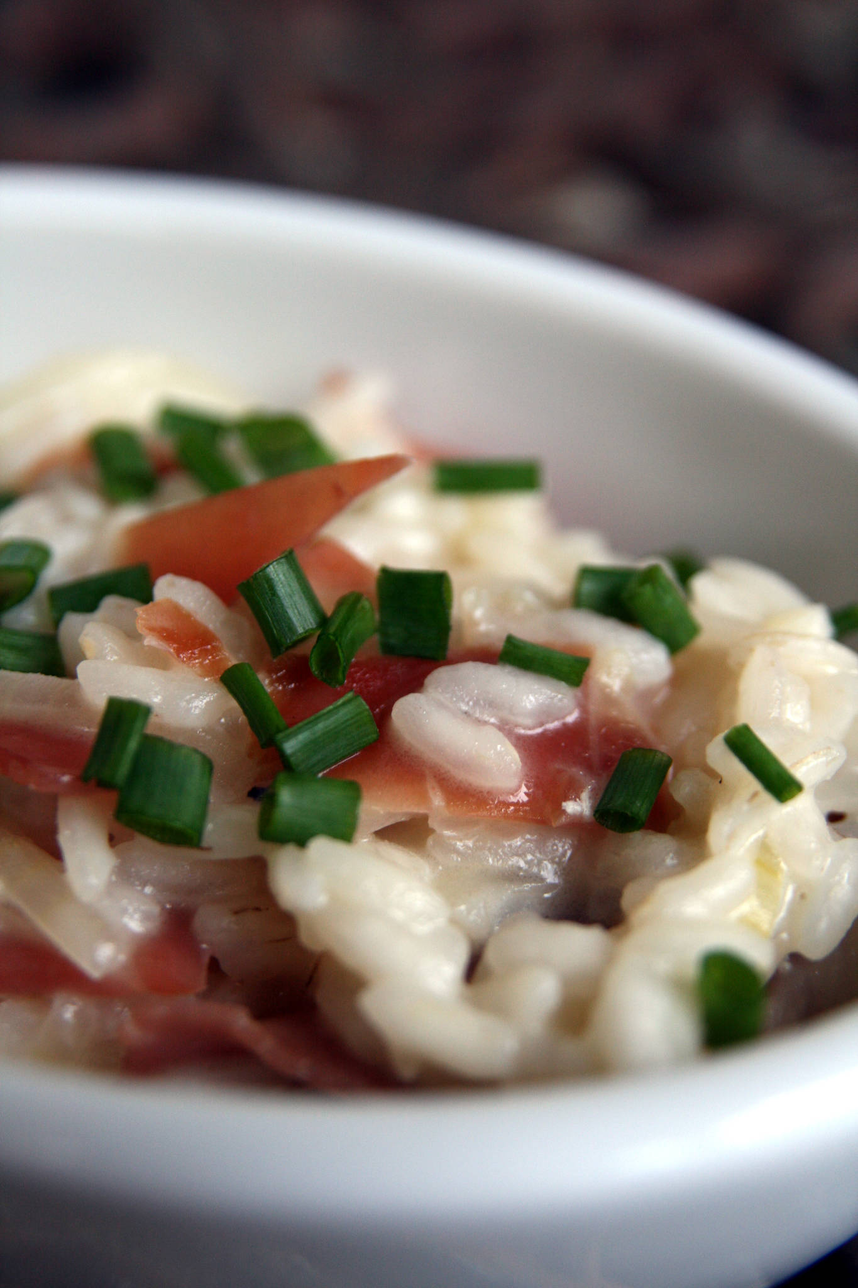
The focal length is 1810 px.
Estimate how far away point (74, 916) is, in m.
0.10
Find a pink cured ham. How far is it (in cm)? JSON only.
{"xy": [425, 786], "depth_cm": 9.8}
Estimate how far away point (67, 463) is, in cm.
13.4
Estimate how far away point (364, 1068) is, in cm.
9.1
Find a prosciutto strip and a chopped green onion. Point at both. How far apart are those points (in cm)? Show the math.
Prosciutto strip: at (238, 1034), depth ≈ 9.1 cm
Chopped green onion: at (282, 603), depth ≈ 10.3 cm
Gap in the image plane ≈ 2.2 cm
Depth gap = 10.3 - 9.1 = 1.2 cm
Straight-line distance = sqrt(gap in the image plane^2 + depth gap^2) = sqrt(2.2^2 + 1.2^2) = 2.5 cm
